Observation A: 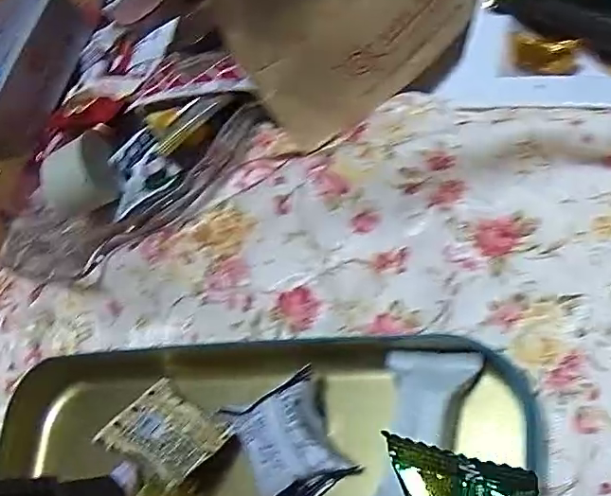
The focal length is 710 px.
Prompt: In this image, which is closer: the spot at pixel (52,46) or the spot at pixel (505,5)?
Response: That would be the spot at pixel (505,5).

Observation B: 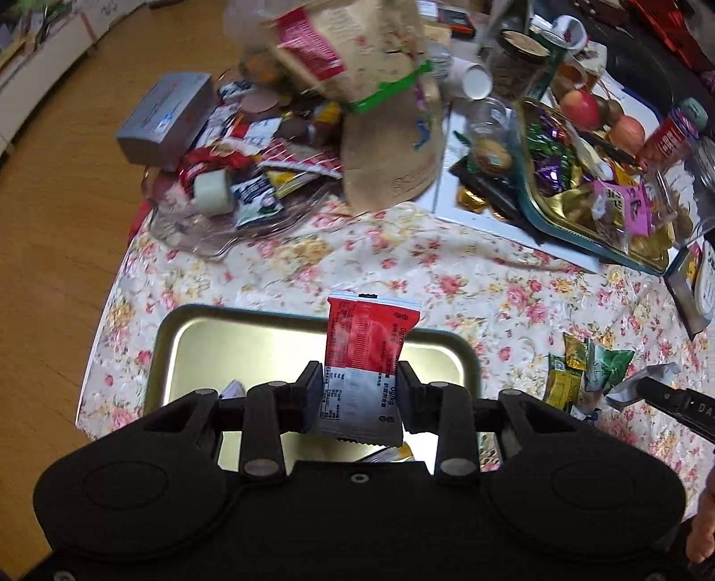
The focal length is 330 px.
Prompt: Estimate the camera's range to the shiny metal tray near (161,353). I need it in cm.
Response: It's roughly 28.2 cm from the lens.

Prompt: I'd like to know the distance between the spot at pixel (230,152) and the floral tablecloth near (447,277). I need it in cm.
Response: Best guess: 27.1 cm.

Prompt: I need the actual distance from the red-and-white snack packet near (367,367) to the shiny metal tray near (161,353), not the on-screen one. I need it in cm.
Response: Just about 24.4 cm.

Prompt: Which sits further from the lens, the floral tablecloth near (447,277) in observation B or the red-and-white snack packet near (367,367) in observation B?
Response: My answer is the floral tablecloth.

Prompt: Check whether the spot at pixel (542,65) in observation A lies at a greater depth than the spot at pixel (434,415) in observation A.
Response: yes

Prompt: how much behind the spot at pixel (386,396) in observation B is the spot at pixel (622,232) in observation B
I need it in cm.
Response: by 15.3 cm

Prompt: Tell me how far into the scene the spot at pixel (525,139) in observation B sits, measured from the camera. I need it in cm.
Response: Approximately 32.7 cm.

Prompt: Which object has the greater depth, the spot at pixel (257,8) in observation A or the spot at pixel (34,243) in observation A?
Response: The spot at pixel (34,243) in observation A is the farther one.

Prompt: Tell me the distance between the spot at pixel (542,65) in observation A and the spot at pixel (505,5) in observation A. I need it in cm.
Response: Approximately 5.0 cm.

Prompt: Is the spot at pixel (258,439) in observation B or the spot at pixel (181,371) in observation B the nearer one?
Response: That would be the spot at pixel (258,439) in observation B.

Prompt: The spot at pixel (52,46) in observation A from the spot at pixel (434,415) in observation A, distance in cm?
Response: 40.2 cm

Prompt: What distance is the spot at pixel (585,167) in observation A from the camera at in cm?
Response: Roughly 32.0 cm from the viewpoint.

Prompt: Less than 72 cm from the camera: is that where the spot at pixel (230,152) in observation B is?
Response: yes

